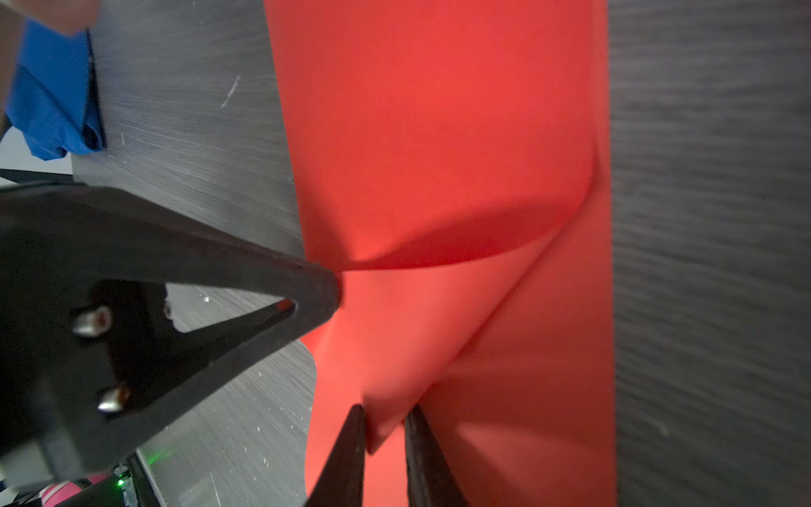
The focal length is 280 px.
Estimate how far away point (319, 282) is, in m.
0.094
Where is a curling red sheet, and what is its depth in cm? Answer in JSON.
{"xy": [446, 102], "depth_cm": 6.8}
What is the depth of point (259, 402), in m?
0.156
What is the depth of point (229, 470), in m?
0.191
